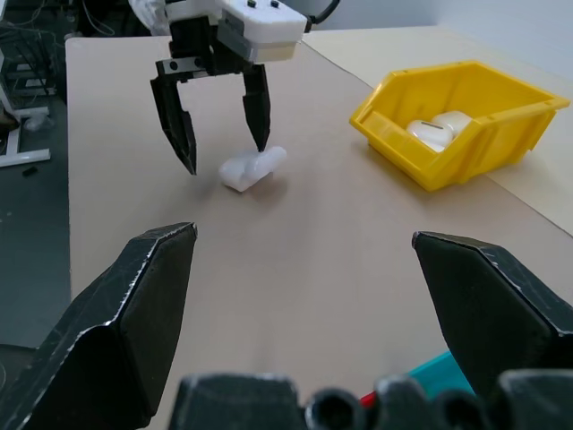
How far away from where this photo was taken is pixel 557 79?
1.911 ft

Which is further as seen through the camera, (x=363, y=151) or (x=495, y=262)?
(x=363, y=151)

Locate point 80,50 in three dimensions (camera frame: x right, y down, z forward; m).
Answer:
(-0.295, -0.240, 0.515)

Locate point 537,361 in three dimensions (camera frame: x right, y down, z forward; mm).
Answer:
(44, 25, 59)

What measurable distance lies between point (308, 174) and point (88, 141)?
217mm

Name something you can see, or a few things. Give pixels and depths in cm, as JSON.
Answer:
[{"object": "case", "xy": [254, 167], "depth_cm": 29.1}, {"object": "bin", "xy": [483, 107], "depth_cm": 39.3}]

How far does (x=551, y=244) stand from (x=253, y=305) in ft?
0.815

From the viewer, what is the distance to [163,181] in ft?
0.997

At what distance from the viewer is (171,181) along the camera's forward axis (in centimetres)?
30.5

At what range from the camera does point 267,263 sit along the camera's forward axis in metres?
0.246

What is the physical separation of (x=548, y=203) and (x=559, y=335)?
13.30 inches

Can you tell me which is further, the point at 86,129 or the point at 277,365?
the point at 86,129

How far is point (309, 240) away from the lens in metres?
0.266

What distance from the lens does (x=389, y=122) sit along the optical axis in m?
0.333

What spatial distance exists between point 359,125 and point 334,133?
0.043 m

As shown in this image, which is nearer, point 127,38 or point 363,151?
point 363,151

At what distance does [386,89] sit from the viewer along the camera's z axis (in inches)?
13.81

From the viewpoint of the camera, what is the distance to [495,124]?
0.288 meters
